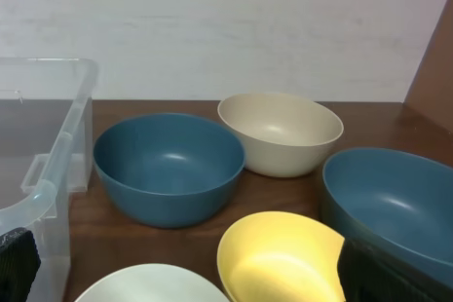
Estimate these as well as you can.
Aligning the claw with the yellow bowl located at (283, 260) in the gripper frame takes 9.3 centimetres right and 15.0 centimetres down.
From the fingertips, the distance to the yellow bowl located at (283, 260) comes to 23.2 centimetres.
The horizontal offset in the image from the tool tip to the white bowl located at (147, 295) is 2.7 centimetres left.
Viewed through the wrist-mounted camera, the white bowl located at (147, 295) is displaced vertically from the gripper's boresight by 13.1 centimetres down.
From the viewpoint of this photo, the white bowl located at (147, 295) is 23.6 centimetres away.
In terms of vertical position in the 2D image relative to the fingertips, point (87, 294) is further down.
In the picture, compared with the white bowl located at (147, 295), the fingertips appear higher.
